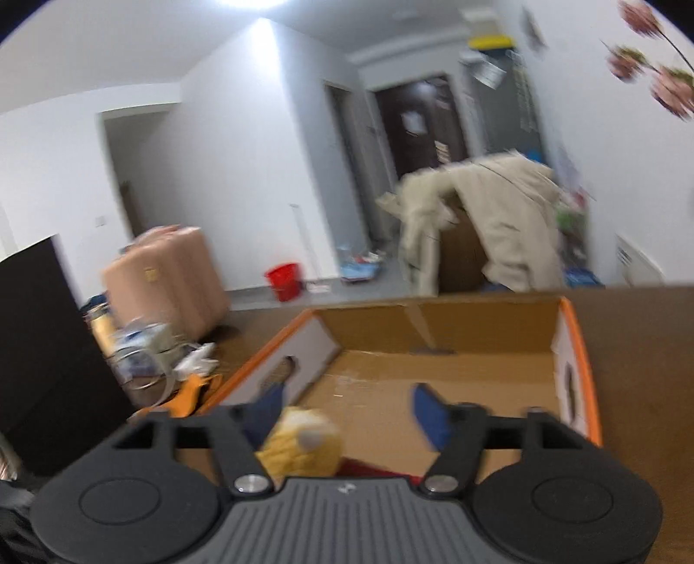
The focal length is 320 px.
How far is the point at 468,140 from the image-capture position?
12.158 ft

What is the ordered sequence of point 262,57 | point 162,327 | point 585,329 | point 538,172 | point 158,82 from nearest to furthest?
point 585,329 < point 162,327 < point 538,172 < point 262,57 < point 158,82

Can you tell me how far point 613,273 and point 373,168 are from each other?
343.5cm

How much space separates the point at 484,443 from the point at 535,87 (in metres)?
2.810

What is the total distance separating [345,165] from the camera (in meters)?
3.205

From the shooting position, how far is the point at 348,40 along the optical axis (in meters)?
2.904

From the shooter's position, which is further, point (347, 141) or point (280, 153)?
point (347, 141)

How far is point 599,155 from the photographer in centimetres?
97.1

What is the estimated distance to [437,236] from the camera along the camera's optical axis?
967mm

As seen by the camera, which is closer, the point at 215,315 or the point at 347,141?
the point at 215,315

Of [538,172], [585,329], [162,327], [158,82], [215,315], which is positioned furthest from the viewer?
[158,82]

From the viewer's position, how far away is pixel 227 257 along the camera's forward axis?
335.9 cm

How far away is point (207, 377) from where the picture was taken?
48.7cm

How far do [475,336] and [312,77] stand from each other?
11.036ft

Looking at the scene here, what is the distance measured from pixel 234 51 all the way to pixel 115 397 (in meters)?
3.241

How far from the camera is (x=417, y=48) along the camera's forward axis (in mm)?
3173

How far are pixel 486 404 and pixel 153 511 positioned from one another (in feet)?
1.003

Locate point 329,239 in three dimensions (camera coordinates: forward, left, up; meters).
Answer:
(2.829, 0.173, 0.660)

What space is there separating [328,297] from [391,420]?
2.519 meters

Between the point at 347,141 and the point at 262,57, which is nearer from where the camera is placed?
the point at 262,57

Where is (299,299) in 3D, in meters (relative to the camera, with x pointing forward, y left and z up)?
(2.971, 0.461, 0.131)

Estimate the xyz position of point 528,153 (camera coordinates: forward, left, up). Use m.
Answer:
(2.173, -1.519, 1.352)

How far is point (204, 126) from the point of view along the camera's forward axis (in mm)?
2676
